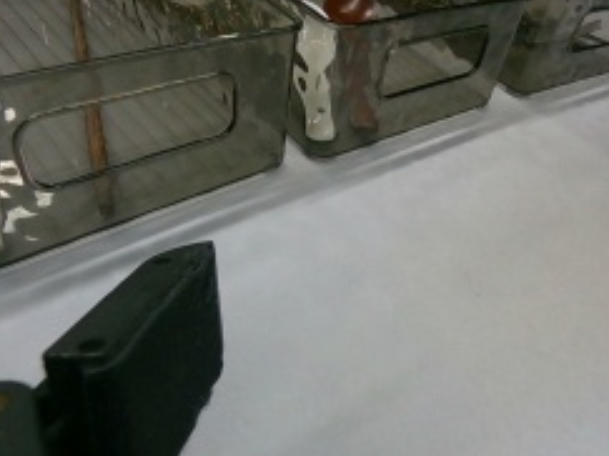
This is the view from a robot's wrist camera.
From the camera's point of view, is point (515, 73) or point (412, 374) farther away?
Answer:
Point (515, 73)
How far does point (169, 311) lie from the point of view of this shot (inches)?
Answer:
~3 inches
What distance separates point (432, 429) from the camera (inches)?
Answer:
~7 inches
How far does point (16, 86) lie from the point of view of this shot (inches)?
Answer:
~7 inches
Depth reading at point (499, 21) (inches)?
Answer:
~12 inches
